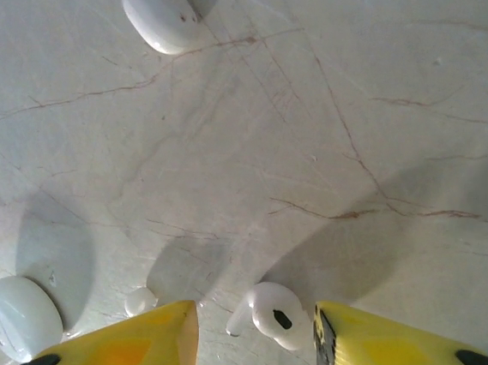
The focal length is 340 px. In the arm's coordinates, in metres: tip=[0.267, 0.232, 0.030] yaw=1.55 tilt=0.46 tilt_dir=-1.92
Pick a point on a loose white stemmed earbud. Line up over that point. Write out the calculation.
Loose white stemmed earbud: at (275, 314)
Spot straight below the gripper: (277, 286)
Gap right in the picture ≈ 0.001 m
Gap up in the picture ≈ -0.008 m
Picture right, in the arm's axes = (cos(yaw), sin(yaw)) = (cos(1.55), sin(1.55)) = (0.021, 1.000)
Picture up, in the arm's axes = (-sin(yaw), cos(yaw)) = (-1.000, 0.021)
Move = gap right * picture right + gap up * picture up = 0.001 * (0.021, 1.000) + (-0.008) * (-1.000, 0.021) = (0.008, 0.001) m
New position = tip + move = (0.267, 0.232) + (0.008, 0.001) = (0.275, 0.233) m
Length of the move = sqrt(0.008^2 + 0.001^2) = 0.008 m
Lined up already (within 0.02 m)? 0.008 < 0.02, so yes
